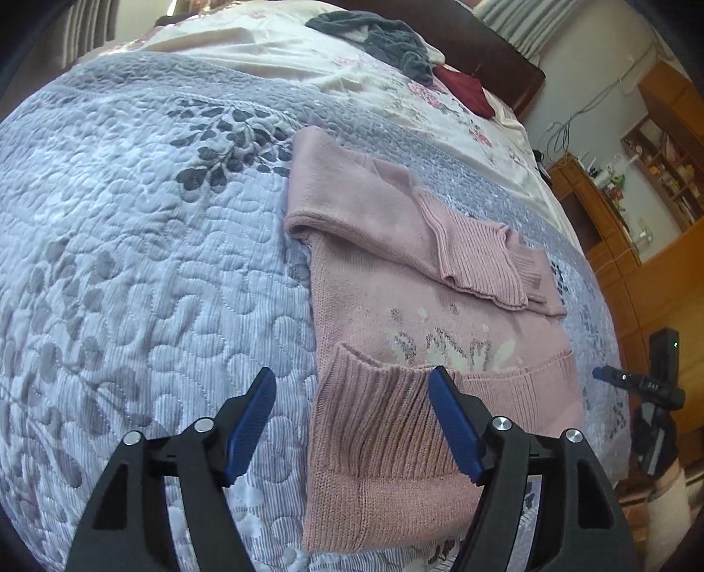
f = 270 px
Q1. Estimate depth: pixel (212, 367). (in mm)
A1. I'd say 138mm.

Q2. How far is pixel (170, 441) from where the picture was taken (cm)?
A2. It's about 6.3cm away.

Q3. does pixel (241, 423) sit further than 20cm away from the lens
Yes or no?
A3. no

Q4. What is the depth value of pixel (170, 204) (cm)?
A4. About 16.9cm.

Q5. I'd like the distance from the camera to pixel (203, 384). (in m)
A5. 0.130m or so.

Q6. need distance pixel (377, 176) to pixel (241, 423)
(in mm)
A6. Close to 331mm.

